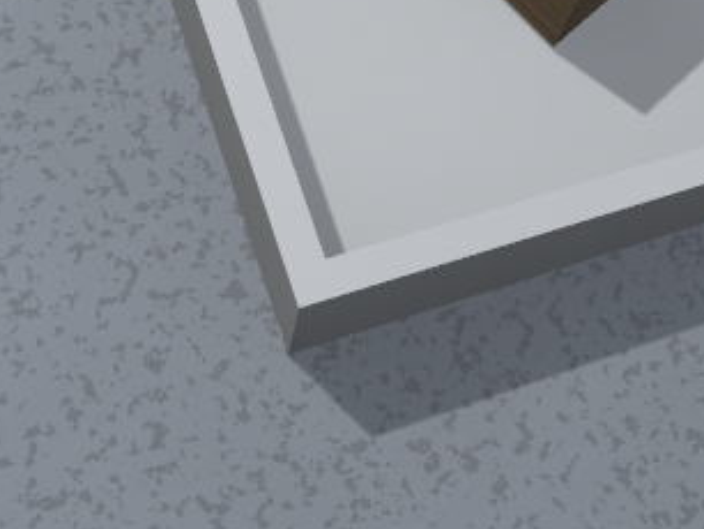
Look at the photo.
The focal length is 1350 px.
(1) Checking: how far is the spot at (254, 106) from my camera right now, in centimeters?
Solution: 20.7
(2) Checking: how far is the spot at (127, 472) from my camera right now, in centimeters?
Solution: 22.0
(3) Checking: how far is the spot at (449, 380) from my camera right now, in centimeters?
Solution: 22.8
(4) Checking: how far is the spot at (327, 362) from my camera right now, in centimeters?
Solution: 22.7
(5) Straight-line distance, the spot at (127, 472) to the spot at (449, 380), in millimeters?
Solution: 53
